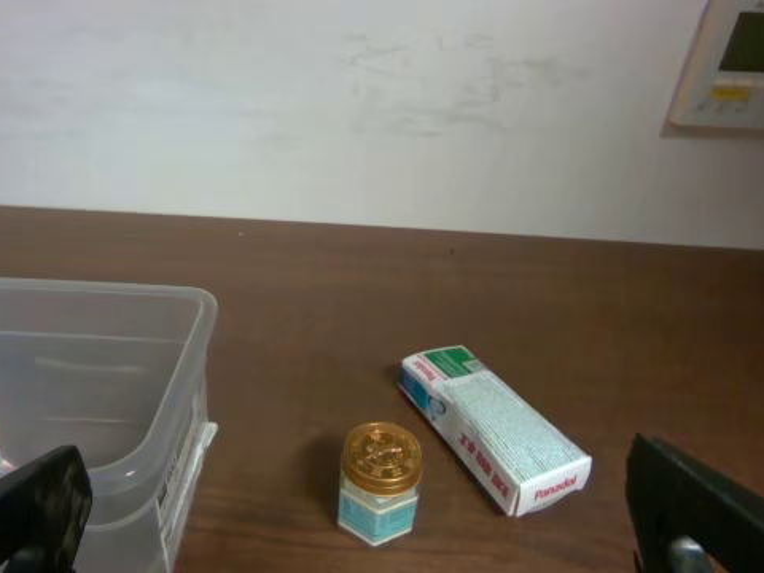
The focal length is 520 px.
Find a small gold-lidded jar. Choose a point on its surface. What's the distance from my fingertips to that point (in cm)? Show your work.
Where the fingertips would meet: at (334, 474), depth ≈ 9.5 cm
Small gold-lidded jar: at (381, 459), depth ≈ 24.9 cm
Ahead = object depth - fingertip depth = 24.9 - 9.5 = 15.4 cm
Right of the fingertips ≈ 2.2 cm
Down from the fingertips ≈ 4.9 cm
Straight-line distance = √(ahead² + right² + down²) = √(15.4² + 2.2² + 4.9²) = 16.3 cm
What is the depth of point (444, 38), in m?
0.519
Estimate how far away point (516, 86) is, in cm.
53.9
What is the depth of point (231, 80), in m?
0.547
